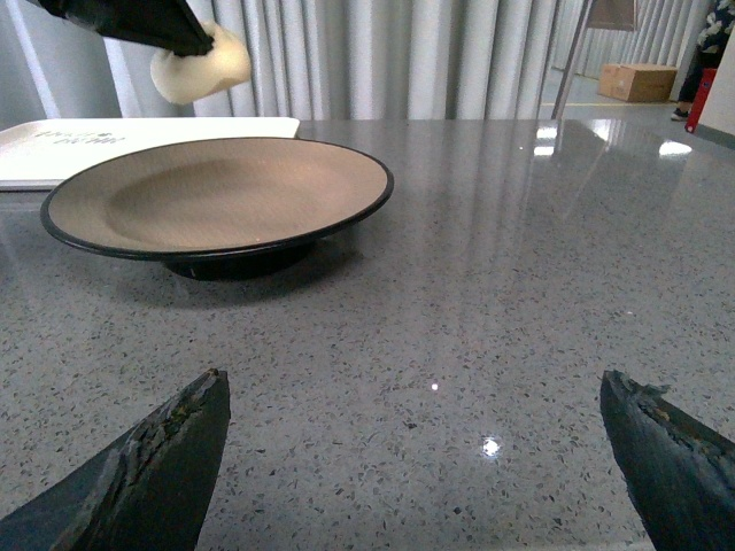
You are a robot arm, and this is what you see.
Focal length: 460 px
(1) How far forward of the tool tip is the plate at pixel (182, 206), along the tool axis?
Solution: Approx. 25.9 cm
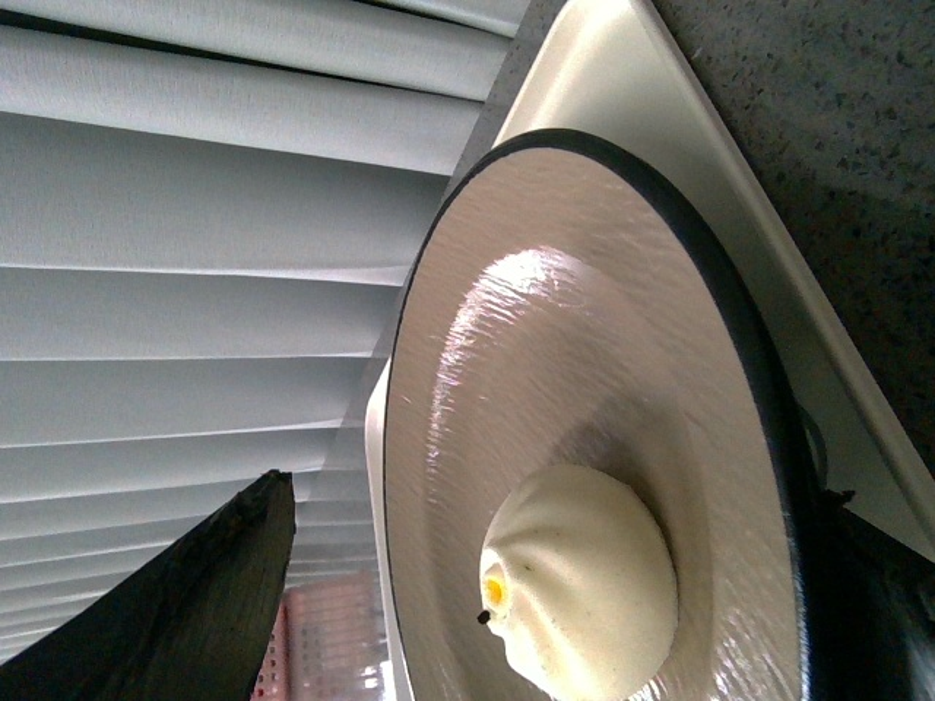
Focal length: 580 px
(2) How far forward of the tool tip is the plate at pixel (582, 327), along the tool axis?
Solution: Approx. 7.7 cm
